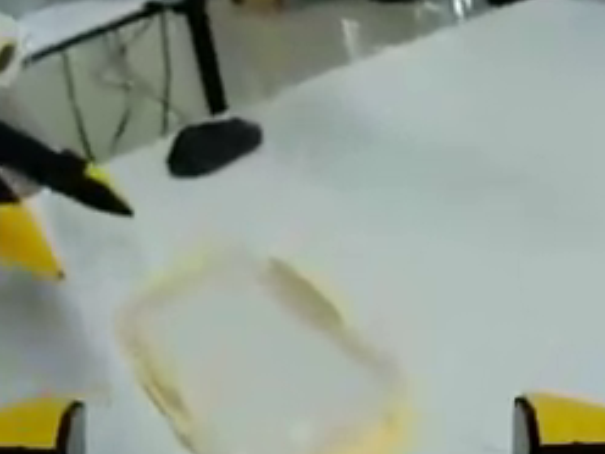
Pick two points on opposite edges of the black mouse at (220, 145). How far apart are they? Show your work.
Actual size ~ 9.6 cm
Opposite edges: (170, 156), (263, 136)
Apparent size = sqrt((263 - 170)**2 + (156 - 136)**2) = 95 px
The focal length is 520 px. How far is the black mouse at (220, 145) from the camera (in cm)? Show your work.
Distance from the camera = focal length * actual size / apparent size = 520 * 9.6 / 95 = 52.5 cm
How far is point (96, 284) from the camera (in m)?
0.36
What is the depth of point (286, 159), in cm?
49.2
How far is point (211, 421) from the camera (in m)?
0.24
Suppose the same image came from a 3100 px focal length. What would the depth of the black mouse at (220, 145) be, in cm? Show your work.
Distance from the camera = focal length * actual size / apparent size = 3100 * 9.6 / 95 = 313.3 cm
